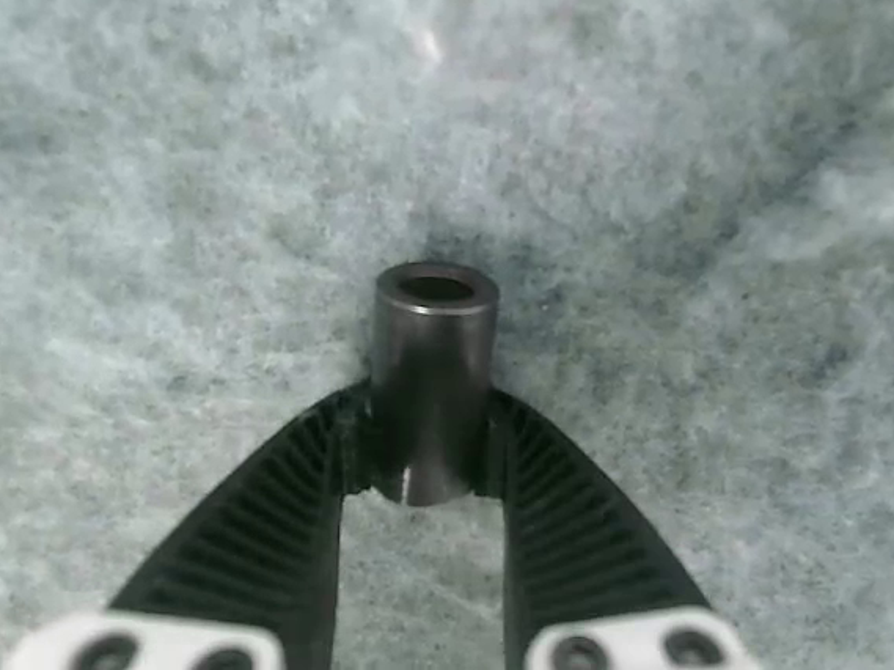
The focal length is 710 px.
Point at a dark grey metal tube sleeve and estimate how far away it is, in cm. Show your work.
Pixel: (431, 371)
Edges: (418, 506), (439, 261)
Apparent span = sqrt((439 - 418)^2 + (506 - 261)^2) = 246 px
Actual span: about 3.9 cm
Distance from the camera = focal length * actual span / apparent span = 710 * 3.9 / 246 = 11.3 cm
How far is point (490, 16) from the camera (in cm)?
10.7
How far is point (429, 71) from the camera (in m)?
0.11
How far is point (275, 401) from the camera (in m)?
0.12
